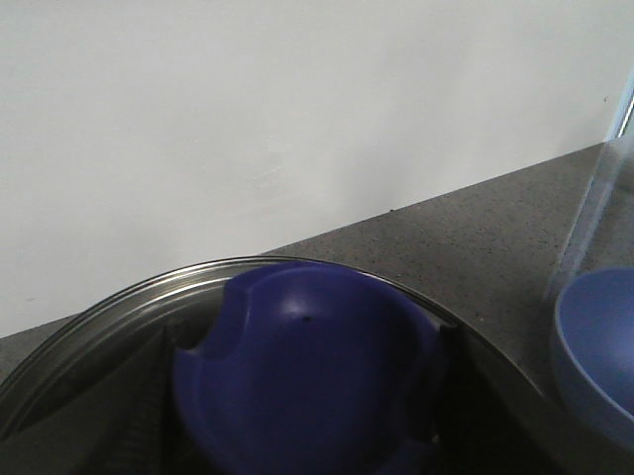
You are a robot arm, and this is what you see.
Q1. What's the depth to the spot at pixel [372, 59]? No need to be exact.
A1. 40 cm

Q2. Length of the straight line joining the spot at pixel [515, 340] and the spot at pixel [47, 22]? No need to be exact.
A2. 38 cm

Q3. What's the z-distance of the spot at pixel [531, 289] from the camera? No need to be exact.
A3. 43 cm

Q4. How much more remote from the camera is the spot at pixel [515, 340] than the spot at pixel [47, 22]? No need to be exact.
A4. 10 cm

